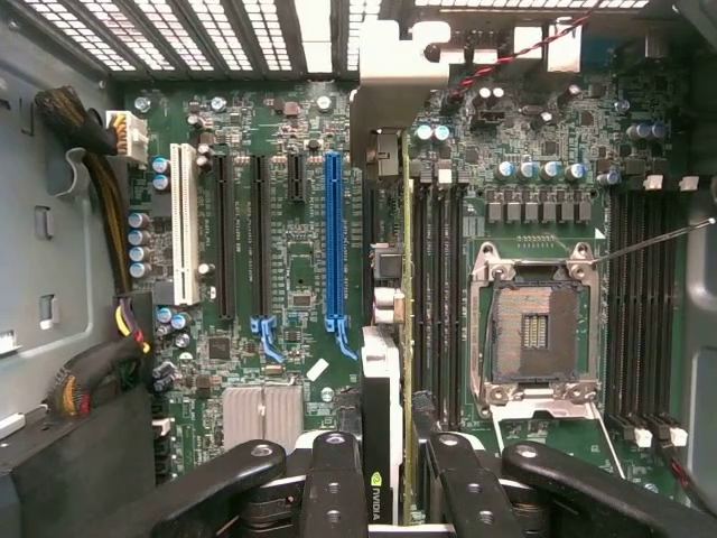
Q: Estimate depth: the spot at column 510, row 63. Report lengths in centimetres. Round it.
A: 23
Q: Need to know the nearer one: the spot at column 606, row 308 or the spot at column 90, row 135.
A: spot at column 90, row 135
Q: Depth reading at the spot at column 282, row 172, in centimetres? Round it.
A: 25
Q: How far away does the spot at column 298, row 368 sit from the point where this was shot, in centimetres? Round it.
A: 25
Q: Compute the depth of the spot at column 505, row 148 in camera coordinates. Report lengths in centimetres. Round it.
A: 25
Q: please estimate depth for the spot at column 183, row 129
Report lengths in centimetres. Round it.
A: 24
